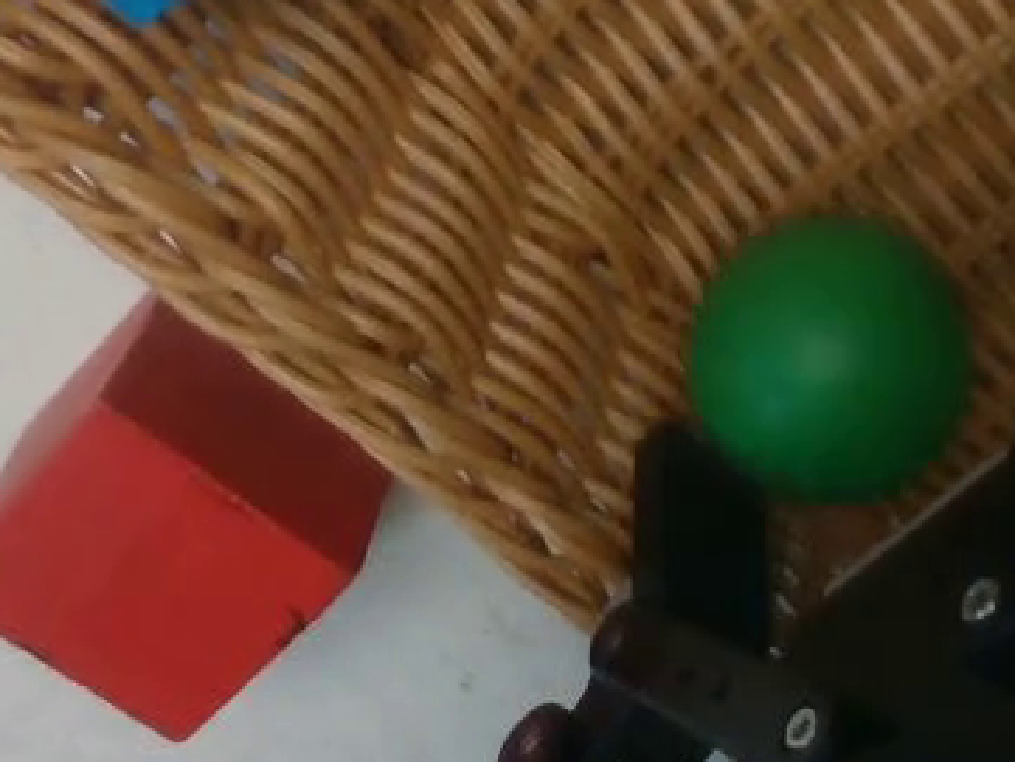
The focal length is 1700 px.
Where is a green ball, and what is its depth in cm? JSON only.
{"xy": [830, 350], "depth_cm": 24.8}
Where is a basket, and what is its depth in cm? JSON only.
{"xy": [442, 150], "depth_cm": 26.0}
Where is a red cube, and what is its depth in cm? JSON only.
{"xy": [175, 515], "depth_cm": 26.4}
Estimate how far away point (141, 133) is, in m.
0.226
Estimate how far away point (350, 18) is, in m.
0.253
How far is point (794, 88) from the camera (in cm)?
26.4
